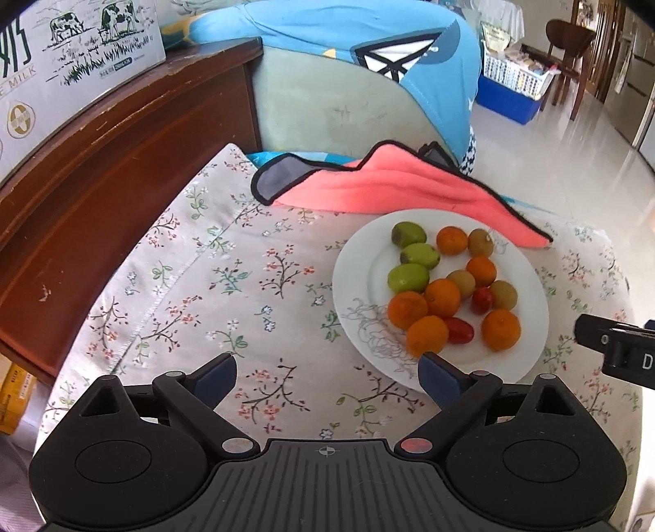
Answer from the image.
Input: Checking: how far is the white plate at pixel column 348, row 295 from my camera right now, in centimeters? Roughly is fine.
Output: approx. 25 cm
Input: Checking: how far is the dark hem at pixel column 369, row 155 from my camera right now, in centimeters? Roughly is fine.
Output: approx. 36 cm
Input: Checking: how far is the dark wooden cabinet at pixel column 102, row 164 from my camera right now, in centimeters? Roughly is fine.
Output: approx. 21 cm
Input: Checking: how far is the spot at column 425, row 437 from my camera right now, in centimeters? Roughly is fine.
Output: approx. 6 cm
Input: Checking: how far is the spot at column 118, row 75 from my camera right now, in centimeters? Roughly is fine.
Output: approx. 21 cm
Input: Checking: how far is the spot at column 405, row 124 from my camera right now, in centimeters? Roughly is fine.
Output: approx. 36 cm
